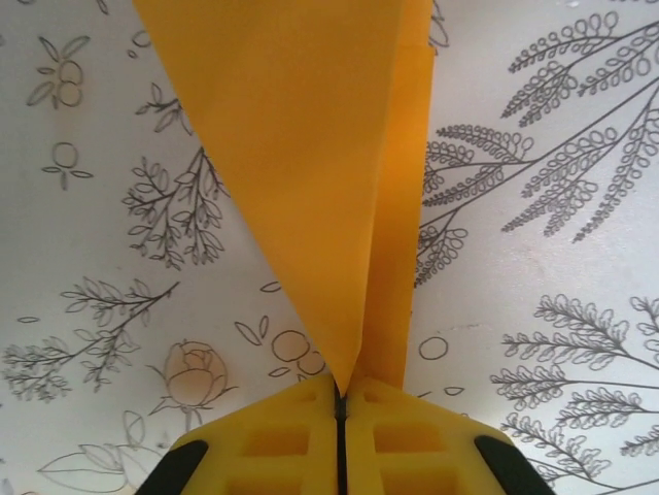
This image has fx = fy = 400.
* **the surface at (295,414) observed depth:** 2.8 inches
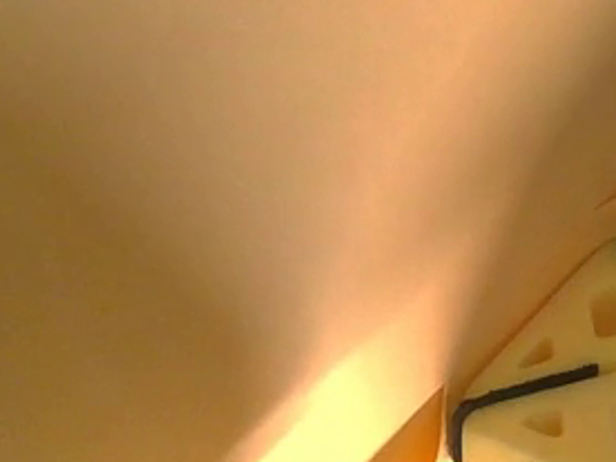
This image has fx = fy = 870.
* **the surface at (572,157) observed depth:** 4.8 inches
